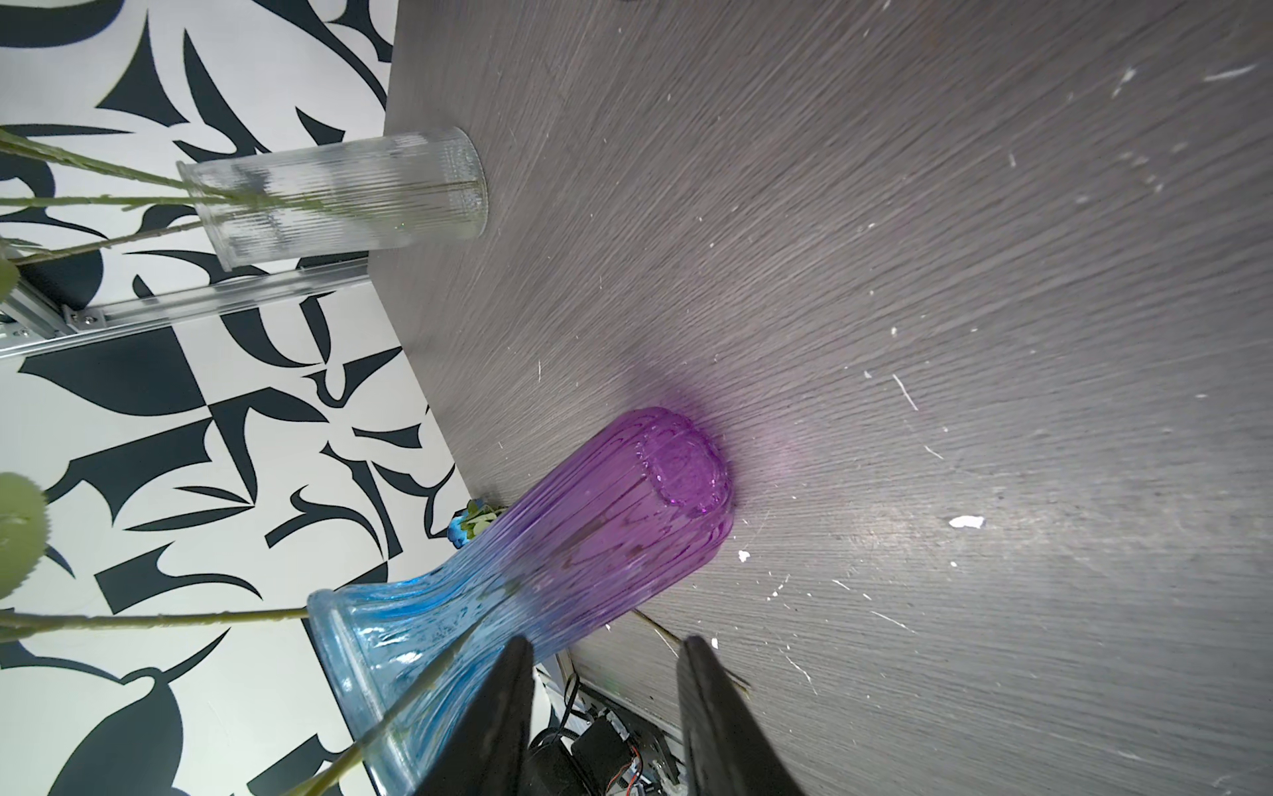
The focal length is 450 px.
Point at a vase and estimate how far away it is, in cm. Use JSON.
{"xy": [625, 518], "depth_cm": 25.4}
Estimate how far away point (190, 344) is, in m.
0.689
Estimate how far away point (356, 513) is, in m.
0.755
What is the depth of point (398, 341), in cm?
84.3
